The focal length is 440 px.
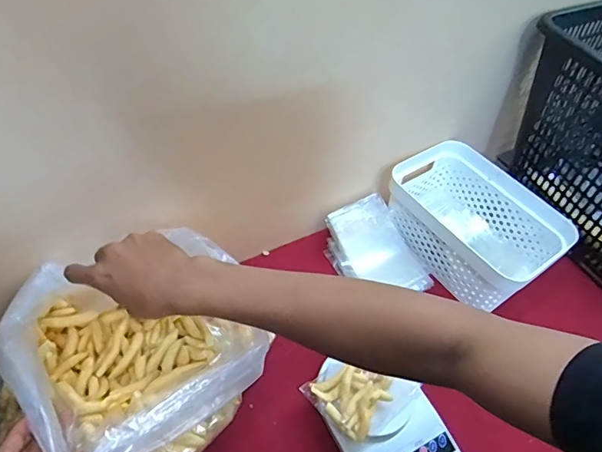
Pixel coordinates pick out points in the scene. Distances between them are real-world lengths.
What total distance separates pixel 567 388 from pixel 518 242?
0.501 m

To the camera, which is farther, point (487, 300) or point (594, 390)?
point (487, 300)

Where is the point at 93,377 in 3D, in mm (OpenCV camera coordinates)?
(-216, 158, 458)

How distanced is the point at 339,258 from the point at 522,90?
16.27 inches

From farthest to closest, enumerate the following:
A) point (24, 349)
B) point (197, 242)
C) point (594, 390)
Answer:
point (197, 242), point (24, 349), point (594, 390)

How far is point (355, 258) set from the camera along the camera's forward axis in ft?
2.220

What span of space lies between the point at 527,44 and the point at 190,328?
0.604 metres

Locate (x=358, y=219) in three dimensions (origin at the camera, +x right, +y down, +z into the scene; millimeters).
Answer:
(92, -11, 691)

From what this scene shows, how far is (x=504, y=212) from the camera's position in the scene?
2.375 feet

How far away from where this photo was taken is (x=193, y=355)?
43.9 centimetres

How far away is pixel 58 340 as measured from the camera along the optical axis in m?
0.485

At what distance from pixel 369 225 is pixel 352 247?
4.7cm

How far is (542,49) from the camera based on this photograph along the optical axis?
0.616 meters

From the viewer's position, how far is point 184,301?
38.5cm

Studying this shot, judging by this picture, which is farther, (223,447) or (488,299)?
(488,299)

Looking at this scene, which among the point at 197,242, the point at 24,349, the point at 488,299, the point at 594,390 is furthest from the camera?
the point at 488,299

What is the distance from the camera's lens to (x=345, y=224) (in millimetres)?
686

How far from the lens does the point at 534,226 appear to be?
2.273ft

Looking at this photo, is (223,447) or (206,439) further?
(223,447)

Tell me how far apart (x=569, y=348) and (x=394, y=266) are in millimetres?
401

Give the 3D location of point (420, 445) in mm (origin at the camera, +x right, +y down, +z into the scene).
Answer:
(145, 266, 532)

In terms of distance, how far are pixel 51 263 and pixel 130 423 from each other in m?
0.216

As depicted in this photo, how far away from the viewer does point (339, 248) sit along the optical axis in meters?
0.694
